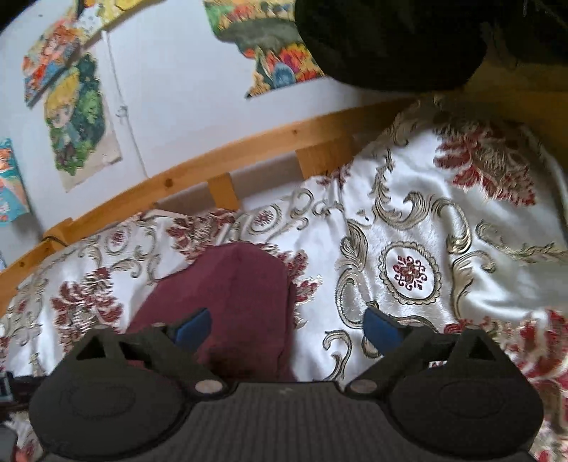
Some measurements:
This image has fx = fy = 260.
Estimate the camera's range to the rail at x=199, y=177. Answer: 503 mm
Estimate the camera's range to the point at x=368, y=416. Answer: 48 mm
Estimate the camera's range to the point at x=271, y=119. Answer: 515 mm
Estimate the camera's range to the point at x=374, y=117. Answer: 450 mm
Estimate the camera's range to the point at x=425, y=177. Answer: 284 mm
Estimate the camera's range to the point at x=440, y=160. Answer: 278 mm
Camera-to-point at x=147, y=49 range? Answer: 431 mm
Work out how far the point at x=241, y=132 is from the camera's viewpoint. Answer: 526 mm
